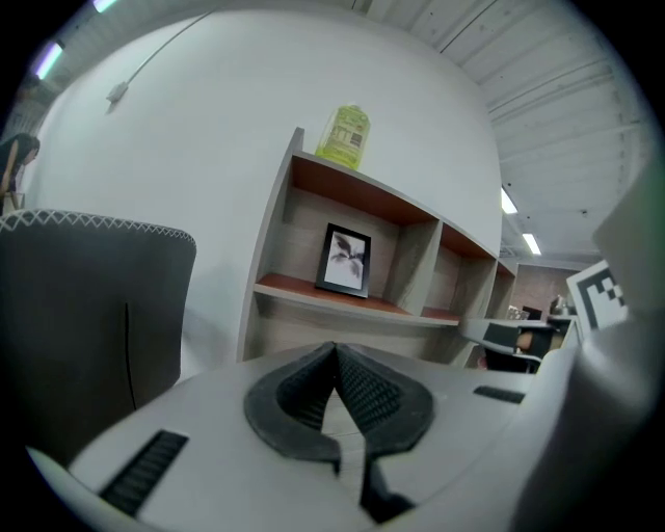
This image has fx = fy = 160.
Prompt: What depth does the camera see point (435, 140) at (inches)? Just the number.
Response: 16.5

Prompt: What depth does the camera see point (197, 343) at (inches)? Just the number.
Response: 12.2

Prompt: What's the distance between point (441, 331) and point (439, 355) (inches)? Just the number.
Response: 3.5

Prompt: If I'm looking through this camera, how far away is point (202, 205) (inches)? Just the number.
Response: 11.4

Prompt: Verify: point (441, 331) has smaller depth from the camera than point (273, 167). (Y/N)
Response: N

